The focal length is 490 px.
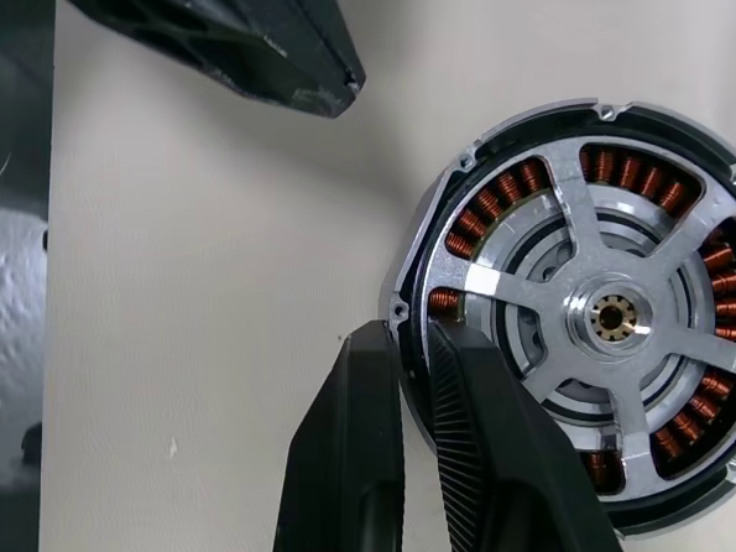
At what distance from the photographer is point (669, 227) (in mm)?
106

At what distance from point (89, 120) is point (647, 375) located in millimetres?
145

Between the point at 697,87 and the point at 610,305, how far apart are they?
0.295 feet

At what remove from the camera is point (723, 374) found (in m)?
0.107

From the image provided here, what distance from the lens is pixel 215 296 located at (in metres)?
0.125

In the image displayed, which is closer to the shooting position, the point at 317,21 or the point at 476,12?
the point at 317,21

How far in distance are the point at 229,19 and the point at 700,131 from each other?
0.103m

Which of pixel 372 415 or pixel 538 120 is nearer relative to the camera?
pixel 372 415

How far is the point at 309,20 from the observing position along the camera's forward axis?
77 millimetres

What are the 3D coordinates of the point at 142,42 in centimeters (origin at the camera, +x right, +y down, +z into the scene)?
(-3.5, -3.6, 7.5)

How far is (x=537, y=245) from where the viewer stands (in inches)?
4.12

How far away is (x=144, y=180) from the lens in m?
0.124

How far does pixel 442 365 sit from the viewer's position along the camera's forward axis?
0.082 m

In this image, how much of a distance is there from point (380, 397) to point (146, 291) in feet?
0.265

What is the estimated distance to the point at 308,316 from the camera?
0.126 meters

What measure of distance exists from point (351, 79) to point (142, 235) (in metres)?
0.072

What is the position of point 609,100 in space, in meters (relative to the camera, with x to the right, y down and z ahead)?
(0.067, -0.049, 0.138)

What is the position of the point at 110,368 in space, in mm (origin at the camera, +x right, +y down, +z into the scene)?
(-65, 24, 121)

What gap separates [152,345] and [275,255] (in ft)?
0.127

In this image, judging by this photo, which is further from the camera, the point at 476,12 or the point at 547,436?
the point at 476,12

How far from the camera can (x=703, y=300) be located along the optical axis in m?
0.104
